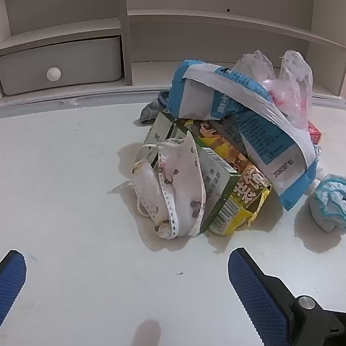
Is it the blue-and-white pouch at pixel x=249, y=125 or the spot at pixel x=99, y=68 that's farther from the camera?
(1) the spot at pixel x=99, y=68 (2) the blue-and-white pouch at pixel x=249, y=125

1

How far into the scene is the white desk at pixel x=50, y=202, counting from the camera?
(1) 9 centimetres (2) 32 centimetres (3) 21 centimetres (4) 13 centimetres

3

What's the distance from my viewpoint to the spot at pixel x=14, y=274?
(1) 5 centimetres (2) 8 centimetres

2

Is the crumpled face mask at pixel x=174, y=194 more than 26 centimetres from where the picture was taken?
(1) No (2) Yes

1

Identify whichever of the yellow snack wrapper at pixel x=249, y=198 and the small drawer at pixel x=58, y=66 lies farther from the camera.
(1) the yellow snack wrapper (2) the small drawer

2

